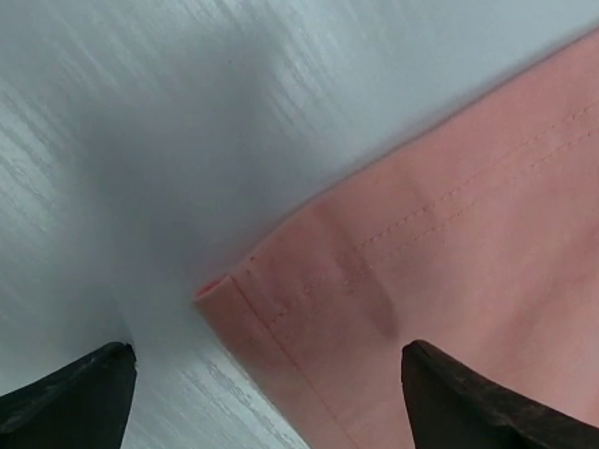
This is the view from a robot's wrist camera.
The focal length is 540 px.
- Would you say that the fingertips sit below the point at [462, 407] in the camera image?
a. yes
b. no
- b
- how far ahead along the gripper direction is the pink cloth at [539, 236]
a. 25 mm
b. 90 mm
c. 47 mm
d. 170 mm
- a
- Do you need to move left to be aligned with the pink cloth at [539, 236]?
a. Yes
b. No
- b
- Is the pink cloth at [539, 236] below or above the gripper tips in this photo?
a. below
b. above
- b
